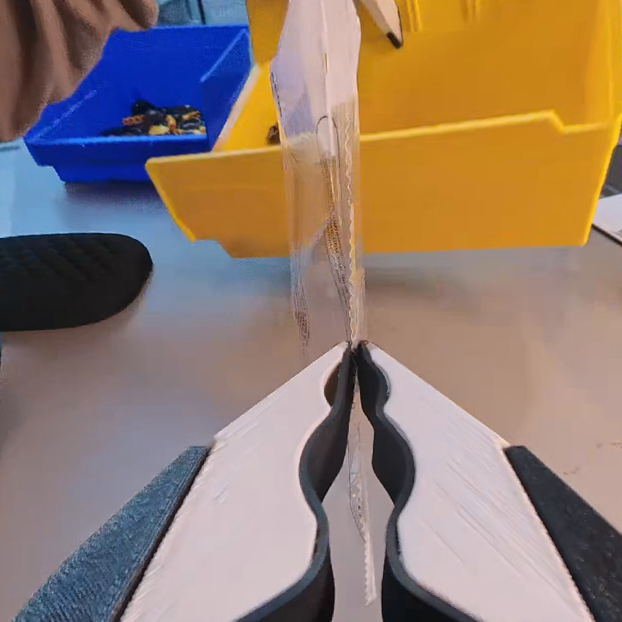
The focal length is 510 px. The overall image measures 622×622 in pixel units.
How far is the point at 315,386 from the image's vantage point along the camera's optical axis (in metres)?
0.112

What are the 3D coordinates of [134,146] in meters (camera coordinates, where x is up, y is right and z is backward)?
(0.165, -0.184, -0.617)

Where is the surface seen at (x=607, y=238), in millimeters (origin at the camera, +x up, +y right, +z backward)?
(63, 282, -466)

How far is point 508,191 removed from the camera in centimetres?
29.9

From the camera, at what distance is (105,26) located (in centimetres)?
43.5

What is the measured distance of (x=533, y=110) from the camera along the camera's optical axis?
16.79 inches

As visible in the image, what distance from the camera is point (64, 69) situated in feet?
1.426

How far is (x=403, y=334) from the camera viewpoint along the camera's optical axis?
0.382 m

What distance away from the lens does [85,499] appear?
11.50 inches

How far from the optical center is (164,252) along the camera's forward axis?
1.701 feet

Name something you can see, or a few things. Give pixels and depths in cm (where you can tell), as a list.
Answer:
- yellow bin [447, 161]: 29.3 cm
- clear plastic bag [323, 70]
- blue bin [140, 102]: 80.7 cm
- grey table [610, 448]: 27.4 cm
